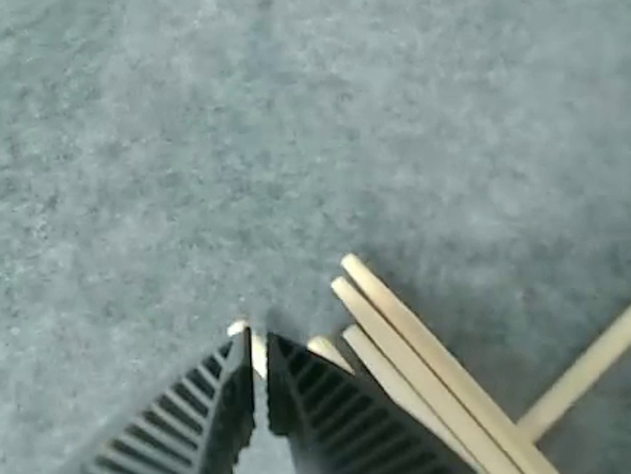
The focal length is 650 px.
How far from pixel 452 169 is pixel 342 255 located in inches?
1.31

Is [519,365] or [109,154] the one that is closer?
[519,365]

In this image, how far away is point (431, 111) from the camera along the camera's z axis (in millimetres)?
160

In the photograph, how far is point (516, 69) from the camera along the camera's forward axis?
0.16m

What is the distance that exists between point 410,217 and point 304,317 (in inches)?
1.37

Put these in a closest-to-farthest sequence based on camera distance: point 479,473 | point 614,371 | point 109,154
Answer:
point 479,473 → point 614,371 → point 109,154

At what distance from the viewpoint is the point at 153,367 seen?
0.16 m

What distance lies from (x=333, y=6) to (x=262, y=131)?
0.120ft

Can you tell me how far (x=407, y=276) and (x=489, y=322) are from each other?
0.068 ft

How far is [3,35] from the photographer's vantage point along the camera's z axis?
0.601ft

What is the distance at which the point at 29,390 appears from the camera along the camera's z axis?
0.547 feet

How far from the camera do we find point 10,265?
17.3 cm

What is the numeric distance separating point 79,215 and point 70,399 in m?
0.05

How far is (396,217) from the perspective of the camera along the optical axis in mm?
157

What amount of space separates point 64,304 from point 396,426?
10.3 centimetres

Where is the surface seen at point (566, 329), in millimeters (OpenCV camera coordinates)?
(56, 20, 147)

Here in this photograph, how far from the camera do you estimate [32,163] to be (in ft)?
0.58

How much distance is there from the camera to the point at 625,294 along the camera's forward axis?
0.15 m

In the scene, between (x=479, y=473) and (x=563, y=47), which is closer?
(x=479, y=473)

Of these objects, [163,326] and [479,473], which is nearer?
[479,473]

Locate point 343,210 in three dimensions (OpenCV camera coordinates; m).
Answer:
(0.007, -0.007, 0.160)

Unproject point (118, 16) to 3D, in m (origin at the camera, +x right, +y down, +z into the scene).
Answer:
(-0.053, -0.060, 0.178)

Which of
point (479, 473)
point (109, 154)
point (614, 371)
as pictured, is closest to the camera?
point (479, 473)
